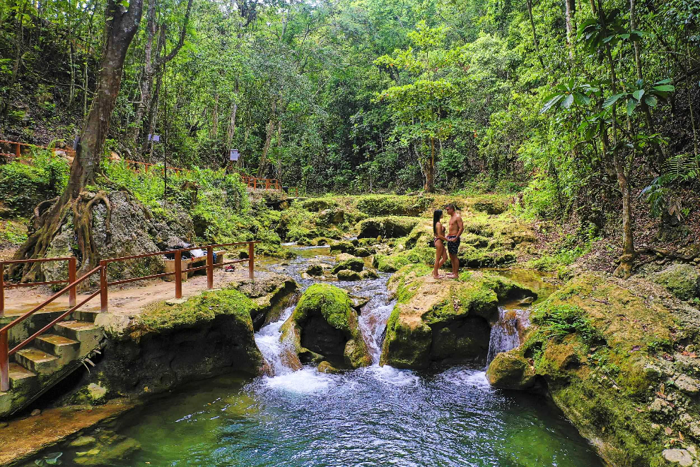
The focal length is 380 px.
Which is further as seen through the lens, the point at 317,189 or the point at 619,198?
the point at 317,189

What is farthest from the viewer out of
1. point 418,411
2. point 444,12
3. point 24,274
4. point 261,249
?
point 444,12

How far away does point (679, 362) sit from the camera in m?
4.94

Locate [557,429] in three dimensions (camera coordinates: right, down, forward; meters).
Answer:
(3.14, 2.96, 5.70)

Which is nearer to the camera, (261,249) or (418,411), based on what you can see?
(418,411)

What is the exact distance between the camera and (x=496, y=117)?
16.5 meters

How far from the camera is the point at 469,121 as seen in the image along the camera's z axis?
24.0 m

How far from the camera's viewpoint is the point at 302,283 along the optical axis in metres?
11.9

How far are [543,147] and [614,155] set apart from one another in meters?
4.47

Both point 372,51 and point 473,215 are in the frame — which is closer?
point 473,215

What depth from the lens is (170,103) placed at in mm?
20547

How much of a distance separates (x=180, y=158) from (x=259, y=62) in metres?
8.34

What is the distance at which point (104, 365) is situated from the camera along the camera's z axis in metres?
6.29

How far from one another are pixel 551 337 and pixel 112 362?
7532 millimetres

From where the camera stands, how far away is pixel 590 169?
986 cm

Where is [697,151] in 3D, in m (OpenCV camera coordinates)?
(6.19, -1.46, 6.71)

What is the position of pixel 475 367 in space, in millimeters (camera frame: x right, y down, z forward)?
(2573, 2740, 7723)

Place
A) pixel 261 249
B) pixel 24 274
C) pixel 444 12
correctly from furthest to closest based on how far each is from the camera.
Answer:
pixel 444 12, pixel 261 249, pixel 24 274

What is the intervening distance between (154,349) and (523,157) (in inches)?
515

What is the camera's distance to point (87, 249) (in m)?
8.20

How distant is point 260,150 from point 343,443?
107 feet

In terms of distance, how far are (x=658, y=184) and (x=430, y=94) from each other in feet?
60.5

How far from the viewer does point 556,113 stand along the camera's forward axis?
8.26m
